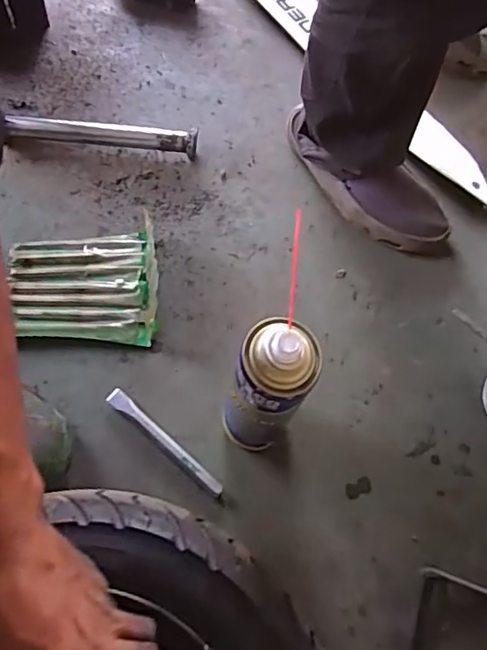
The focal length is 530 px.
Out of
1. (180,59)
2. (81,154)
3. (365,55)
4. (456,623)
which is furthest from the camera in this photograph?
(180,59)

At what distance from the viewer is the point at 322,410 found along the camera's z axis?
0.62m

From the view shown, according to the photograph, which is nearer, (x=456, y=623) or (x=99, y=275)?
(x=456, y=623)

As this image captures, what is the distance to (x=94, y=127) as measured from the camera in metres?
0.70

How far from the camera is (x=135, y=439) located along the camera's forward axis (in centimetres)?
60.2

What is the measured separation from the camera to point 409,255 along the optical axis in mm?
704

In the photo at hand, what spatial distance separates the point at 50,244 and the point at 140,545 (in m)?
0.36

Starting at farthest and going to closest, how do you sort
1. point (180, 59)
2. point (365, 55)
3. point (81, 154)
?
point (180, 59) → point (81, 154) → point (365, 55)

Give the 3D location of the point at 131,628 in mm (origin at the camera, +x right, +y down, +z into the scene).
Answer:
(-76, 191, 424)

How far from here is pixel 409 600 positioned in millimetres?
560

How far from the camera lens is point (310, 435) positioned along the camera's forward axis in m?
0.61

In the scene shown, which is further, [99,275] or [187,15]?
[187,15]

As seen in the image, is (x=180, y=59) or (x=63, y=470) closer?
(x=63, y=470)

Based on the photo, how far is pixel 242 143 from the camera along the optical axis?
755 millimetres

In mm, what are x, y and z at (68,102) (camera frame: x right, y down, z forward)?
(-268, -343, 750)

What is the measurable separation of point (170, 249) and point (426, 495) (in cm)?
39.6

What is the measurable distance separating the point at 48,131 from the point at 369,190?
447 millimetres

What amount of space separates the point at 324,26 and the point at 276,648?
0.53m

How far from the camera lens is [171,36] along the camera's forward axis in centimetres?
82.3

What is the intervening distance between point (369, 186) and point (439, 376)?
247 mm

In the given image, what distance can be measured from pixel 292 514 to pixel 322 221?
35.5 cm

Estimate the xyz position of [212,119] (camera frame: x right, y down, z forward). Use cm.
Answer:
(-5.0, -32.3, 76.4)

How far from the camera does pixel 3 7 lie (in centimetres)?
71.1
